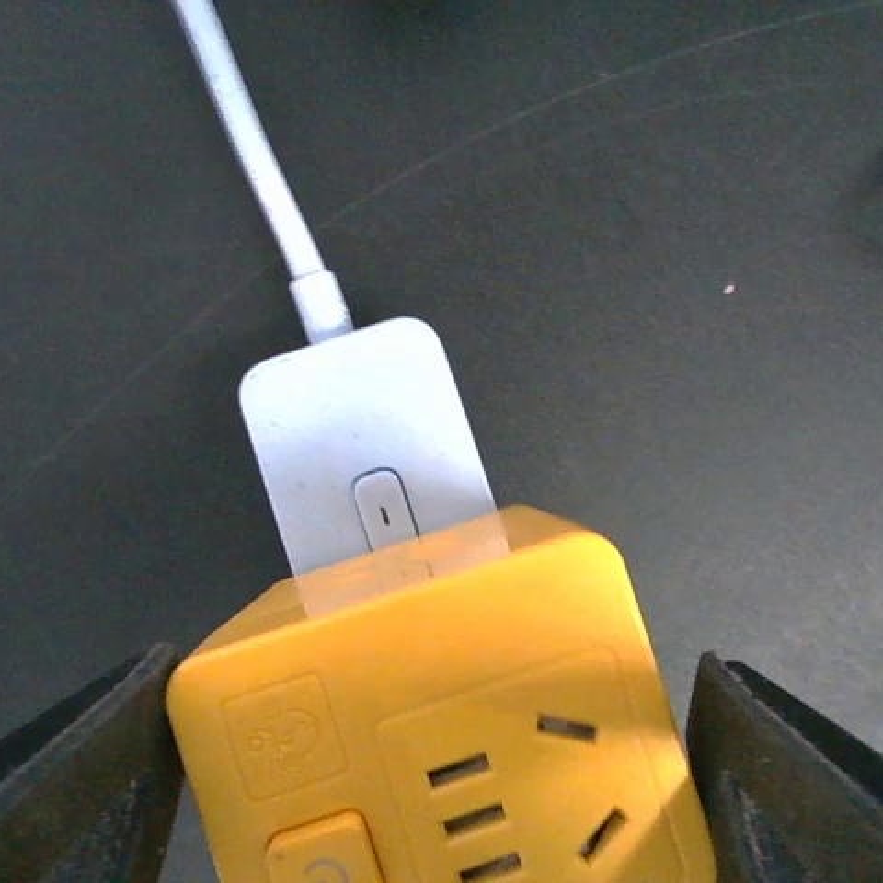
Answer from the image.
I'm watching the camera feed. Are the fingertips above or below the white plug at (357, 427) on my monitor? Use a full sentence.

In the frame, the fingertips are below the white plug at (357, 427).

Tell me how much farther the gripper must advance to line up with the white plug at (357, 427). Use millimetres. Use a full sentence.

Projected onto the approach axis, the distance from the fingertips to the white plug at (357, 427) comes to 63 millimeters.

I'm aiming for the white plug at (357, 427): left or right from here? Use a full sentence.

With the gripper as reference, the white plug at (357, 427) sits to the left.

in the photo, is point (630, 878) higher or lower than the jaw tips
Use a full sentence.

In the photo, point (630, 878) appears lower than the jaw tips.

